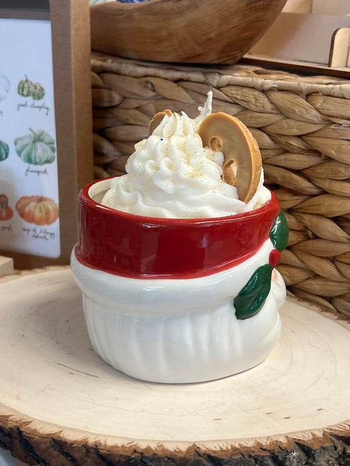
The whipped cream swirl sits 0.473 m from the camera.
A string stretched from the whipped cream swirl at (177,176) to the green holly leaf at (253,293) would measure 0.076 m.
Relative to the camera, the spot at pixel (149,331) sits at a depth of 0.481 m.
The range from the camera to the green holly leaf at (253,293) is 0.481 m.
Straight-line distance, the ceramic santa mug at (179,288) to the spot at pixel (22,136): 0.245 m.
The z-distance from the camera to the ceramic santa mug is 0.469 m.
